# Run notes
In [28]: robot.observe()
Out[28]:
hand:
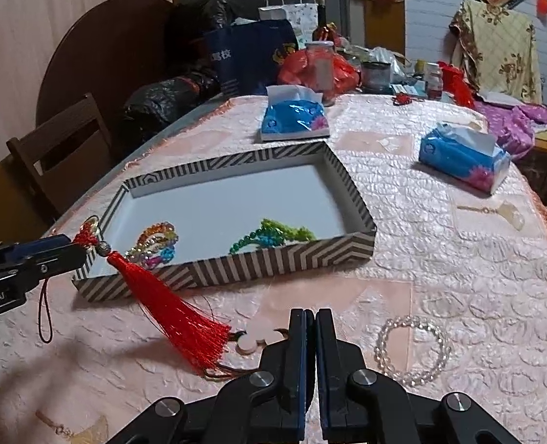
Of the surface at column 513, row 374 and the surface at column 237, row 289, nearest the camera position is the surface at column 513, row 374.
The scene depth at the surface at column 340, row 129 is 59.2 centimeters.
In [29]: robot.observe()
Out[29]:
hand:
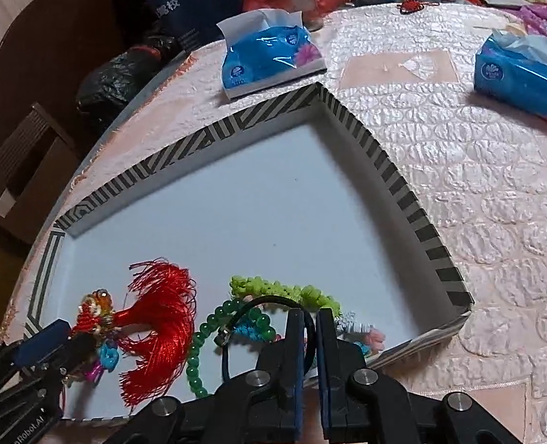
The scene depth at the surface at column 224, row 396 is 6.8 centimeters.
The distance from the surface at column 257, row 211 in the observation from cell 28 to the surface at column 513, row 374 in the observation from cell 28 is 33.5 centimeters.
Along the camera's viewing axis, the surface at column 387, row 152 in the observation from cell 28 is 48.7 centimeters out.
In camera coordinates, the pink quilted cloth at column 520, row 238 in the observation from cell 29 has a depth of 13.8 centimeters.
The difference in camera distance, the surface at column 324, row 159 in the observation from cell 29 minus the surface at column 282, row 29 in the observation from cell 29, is -10.1 centimeters.
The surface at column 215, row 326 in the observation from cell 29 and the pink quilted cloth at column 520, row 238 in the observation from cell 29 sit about 19.6 centimeters from each other.
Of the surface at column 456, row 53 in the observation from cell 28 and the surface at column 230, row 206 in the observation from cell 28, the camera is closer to the surface at column 230, row 206 in the observation from cell 28.
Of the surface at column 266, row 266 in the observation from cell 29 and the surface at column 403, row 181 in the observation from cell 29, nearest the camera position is the surface at column 403, row 181 in the observation from cell 29.
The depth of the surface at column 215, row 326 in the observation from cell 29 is 17.2 centimeters.
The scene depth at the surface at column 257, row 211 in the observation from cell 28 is 38.3 centimeters.
